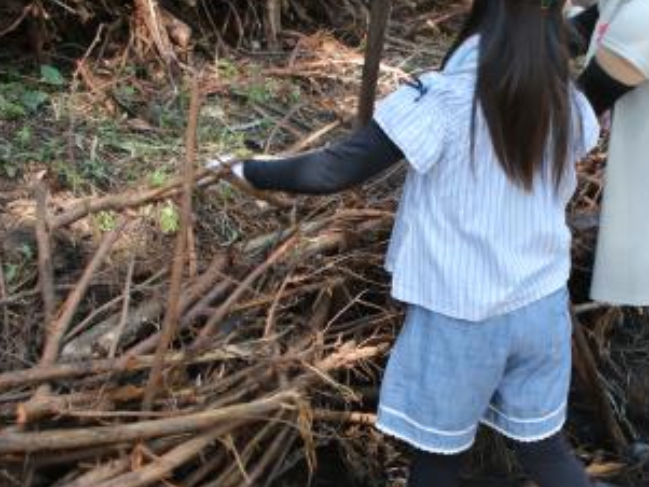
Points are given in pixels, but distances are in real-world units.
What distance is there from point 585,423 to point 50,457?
1875 millimetres

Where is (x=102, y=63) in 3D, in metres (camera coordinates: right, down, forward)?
(-0.73, -0.60, 3.88)

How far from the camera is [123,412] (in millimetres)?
2248

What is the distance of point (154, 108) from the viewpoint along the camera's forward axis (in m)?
3.69

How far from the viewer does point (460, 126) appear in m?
2.25

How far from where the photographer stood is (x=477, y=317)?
236 centimetres

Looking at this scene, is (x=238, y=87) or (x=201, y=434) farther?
(x=238, y=87)

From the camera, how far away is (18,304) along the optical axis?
2.78m

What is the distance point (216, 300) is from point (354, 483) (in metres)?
0.74

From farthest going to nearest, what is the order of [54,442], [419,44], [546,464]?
[419,44], [546,464], [54,442]

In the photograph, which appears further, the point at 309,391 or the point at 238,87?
the point at 238,87

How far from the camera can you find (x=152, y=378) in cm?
230

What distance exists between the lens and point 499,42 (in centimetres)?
221

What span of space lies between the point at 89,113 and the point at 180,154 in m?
0.37

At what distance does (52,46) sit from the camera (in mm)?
3932

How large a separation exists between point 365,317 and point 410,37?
6.19ft

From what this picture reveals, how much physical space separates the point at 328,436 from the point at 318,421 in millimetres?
46

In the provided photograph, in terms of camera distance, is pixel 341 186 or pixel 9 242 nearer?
pixel 341 186

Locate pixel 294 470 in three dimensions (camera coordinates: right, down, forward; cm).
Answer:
(-8, 61, 305)

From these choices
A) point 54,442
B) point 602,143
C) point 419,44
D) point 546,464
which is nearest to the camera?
point 54,442

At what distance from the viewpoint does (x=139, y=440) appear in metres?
2.30

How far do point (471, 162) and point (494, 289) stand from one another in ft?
0.91

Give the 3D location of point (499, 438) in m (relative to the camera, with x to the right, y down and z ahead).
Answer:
(0.50, 0.56, 3.23)
